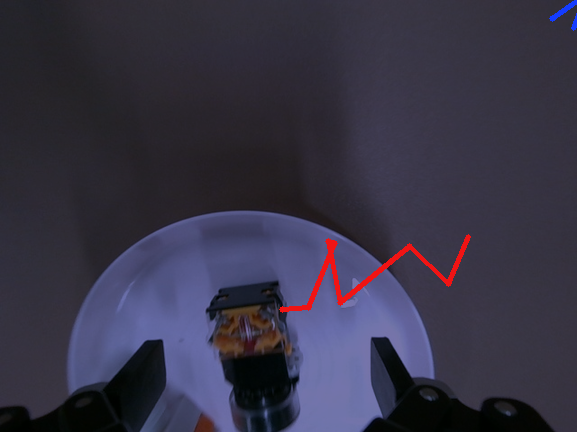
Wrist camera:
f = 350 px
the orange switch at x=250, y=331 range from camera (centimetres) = 15.7
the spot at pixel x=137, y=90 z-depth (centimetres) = 16.8
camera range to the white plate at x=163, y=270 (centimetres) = 17.9
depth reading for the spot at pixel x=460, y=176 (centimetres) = 17.2
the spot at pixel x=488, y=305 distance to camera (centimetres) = 18.5
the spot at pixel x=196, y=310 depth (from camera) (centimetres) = 18.5
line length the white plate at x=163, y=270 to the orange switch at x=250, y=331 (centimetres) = 5.7
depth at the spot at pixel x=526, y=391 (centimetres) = 19.4
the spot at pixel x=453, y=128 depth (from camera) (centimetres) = 16.8
